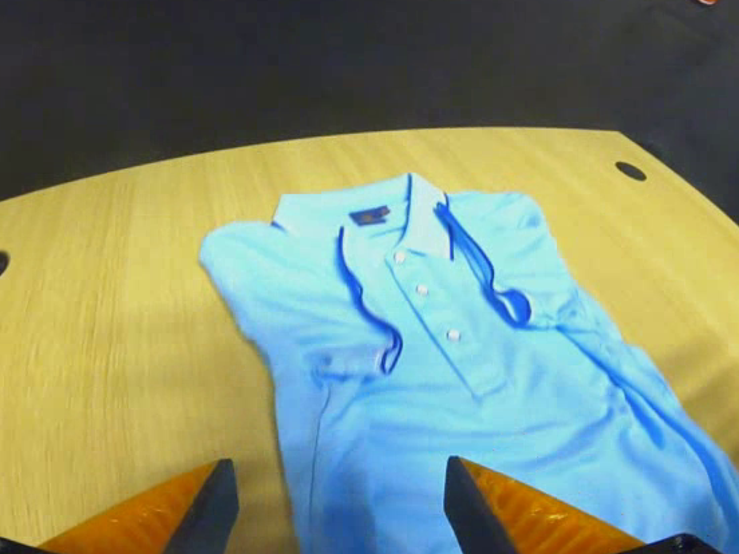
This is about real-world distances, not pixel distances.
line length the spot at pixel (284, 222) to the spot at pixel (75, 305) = 20.1 cm
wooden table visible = True
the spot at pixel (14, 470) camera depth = 17.8 cm
